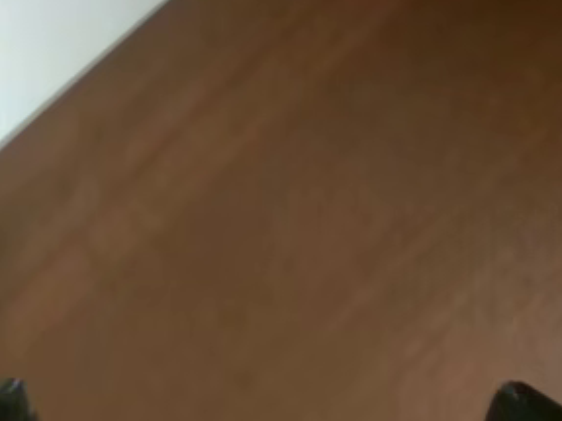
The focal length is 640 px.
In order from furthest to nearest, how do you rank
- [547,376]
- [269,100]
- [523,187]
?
[269,100]
[523,187]
[547,376]

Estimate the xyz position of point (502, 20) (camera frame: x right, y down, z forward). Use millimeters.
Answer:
(158, -137, 454)

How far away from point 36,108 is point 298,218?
23.6 centimetres

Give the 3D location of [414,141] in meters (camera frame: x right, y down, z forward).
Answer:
(0.091, -0.047, 0.438)

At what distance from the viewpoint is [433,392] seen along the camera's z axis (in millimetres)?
388

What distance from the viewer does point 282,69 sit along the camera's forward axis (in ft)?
1.555

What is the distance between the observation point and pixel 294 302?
0.419 m

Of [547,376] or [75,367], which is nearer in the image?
[547,376]

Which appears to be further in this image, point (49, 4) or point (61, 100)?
point (61, 100)

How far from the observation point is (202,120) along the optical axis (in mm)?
473

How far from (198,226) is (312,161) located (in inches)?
3.61

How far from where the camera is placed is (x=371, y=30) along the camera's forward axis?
18.52 inches

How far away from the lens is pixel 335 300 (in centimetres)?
41.5

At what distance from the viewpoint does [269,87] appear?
18.55 inches

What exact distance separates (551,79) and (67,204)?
0.356 meters

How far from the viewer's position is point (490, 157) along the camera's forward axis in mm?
425

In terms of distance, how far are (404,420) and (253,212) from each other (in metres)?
0.164

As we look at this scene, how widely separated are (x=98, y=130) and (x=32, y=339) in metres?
0.163

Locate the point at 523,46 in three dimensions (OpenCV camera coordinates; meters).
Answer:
(0.170, -0.116, 0.446)

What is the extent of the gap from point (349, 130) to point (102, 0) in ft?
0.690

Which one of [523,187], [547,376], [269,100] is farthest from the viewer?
[269,100]

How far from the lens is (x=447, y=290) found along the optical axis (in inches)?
15.90

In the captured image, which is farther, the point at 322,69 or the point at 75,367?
the point at 322,69
